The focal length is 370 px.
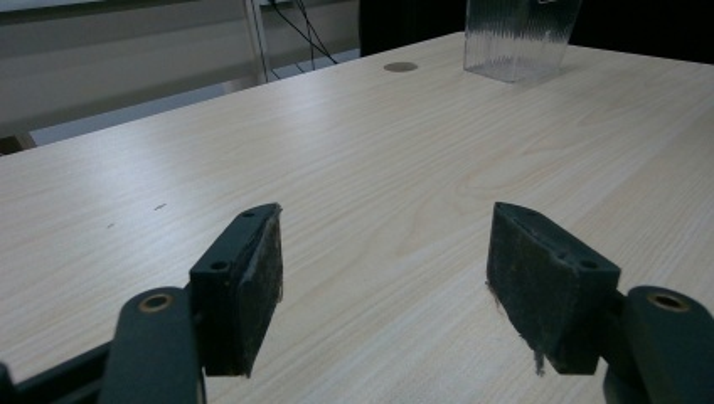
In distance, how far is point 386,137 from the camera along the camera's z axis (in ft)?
1.100

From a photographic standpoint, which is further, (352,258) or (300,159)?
(300,159)

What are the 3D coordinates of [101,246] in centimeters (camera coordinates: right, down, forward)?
(-16.4, 2.8, 23.3)

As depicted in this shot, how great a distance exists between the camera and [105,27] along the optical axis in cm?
110.1

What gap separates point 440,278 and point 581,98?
1.024 feet

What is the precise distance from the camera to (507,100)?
0.394 metres

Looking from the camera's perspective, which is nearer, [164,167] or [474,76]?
[164,167]

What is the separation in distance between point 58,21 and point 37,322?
124.7cm

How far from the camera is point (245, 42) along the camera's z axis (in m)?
1.379

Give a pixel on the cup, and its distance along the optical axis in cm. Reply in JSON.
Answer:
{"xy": [517, 37], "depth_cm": 40.2}

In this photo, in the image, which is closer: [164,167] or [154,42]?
[164,167]

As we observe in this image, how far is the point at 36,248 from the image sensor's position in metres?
0.234

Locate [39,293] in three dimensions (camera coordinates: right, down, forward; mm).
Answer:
(-177, 51, 203)

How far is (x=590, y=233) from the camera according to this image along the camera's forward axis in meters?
0.218

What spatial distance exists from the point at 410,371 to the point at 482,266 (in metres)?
0.075

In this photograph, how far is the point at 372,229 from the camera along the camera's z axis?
232 mm

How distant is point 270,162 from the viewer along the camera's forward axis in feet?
1.016

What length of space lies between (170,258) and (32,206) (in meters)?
0.149
